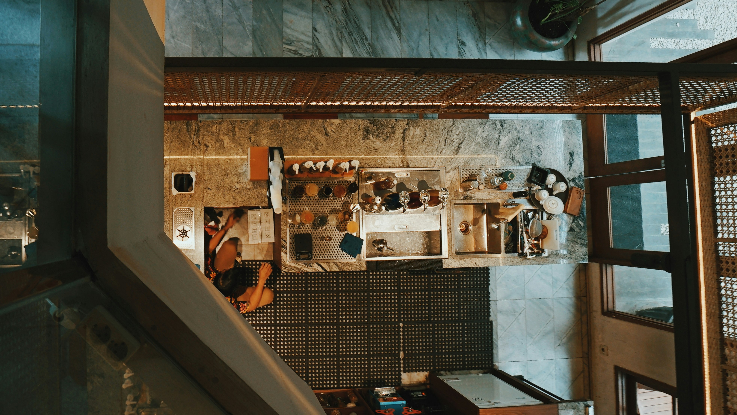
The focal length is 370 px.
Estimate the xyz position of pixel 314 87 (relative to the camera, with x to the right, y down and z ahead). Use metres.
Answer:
(-0.29, -0.64, 1.96)

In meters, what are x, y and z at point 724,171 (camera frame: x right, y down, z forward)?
(2.46, -0.25, 2.54)

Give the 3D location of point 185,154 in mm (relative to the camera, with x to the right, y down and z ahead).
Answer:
(-1722, -504, 3463)

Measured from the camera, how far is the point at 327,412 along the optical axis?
3.66 m

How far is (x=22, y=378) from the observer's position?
35 cm

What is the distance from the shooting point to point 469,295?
13.9 ft

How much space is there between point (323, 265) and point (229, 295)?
0.99 metres

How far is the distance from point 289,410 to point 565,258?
393cm

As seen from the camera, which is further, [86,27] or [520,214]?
[520,214]

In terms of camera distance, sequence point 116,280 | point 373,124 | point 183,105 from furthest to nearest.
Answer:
point 373,124 → point 183,105 → point 116,280

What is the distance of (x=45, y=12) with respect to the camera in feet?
1.44

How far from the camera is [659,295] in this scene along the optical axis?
384 cm

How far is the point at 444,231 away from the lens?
365 cm

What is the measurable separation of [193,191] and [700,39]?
195 inches

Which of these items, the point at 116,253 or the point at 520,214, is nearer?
the point at 116,253

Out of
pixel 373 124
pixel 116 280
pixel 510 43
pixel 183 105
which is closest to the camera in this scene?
pixel 116 280

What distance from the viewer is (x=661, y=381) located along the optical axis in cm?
362

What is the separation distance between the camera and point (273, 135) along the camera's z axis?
3.53 meters

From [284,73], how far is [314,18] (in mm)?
2979

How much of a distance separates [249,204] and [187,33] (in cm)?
211

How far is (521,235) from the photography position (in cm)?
374

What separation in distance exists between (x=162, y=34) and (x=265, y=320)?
346cm
